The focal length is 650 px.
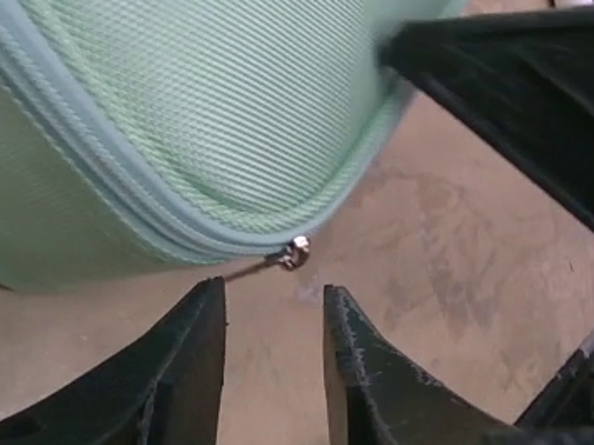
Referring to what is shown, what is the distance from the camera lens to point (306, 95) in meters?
0.16

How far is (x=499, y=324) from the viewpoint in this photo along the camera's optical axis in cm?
44.0

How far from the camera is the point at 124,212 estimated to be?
13.6 centimetres

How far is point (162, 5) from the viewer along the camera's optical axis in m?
0.13

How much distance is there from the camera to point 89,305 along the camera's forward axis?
21.4 cm

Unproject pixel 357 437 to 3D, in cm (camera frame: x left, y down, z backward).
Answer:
(-0.6, 2.2, -6.8)

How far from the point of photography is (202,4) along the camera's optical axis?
0.14 m

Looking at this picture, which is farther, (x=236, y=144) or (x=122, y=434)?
(x=236, y=144)

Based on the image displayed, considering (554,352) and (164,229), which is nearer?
(164,229)

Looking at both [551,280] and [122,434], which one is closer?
[122,434]

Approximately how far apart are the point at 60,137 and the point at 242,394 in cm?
15.9

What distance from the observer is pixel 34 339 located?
19.9 cm

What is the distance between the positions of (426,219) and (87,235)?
10.56 inches

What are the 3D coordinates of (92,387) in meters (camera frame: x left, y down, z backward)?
(0.028, 0.022, -0.089)

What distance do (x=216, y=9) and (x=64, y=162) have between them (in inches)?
1.86

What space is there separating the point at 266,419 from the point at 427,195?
182 mm

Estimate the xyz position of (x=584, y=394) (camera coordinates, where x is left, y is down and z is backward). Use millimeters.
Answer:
(-223, 133, -503)

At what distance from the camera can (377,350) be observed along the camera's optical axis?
0.336 feet

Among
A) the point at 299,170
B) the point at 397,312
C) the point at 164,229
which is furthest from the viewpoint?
the point at 397,312

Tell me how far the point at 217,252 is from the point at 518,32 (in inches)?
3.83

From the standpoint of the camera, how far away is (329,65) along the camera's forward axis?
17.1cm

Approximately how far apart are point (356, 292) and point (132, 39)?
0.711ft

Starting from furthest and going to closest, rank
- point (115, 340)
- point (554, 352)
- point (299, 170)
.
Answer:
point (554, 352)
point (115, 340)
point (299, 170)
